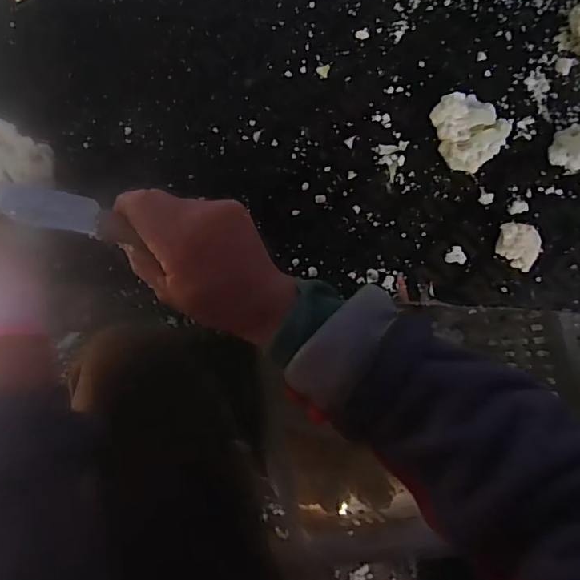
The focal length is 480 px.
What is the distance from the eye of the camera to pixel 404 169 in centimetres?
52.9

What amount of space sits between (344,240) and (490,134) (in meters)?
0.18

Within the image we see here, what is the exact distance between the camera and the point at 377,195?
1.713 ft

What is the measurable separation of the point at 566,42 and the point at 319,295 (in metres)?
0.49

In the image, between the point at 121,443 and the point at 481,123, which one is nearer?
the point at 121,443

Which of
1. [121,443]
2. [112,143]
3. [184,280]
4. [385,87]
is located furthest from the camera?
[385,87]

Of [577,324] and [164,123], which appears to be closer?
[164,123]

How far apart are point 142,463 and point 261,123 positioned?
34.6 cm

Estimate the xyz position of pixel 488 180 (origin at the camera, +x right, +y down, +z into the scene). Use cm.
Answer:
(20.7, -12.0, 53.9)

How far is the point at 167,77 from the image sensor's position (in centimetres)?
49.5

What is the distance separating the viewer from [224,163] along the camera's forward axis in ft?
1.63

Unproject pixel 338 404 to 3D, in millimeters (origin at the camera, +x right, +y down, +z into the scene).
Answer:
(28, 69, 323)

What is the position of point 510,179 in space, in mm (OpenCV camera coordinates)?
(229, -120, 538)

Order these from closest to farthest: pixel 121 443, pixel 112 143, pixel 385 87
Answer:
pixel 121 443 → pixel 112 143 → pixel 385 87

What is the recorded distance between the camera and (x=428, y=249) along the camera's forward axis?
526mm

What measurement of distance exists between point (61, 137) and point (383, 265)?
14.29 inches

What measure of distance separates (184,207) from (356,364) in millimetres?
146

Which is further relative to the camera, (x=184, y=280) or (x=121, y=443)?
(x=121, y=443)

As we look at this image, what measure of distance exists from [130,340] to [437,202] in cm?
34.7

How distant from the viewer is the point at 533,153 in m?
0.55

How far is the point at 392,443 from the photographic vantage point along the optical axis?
31.5 centimetres

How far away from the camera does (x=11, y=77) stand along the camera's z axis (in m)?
0.47

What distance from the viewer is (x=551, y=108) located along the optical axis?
1.853 feet
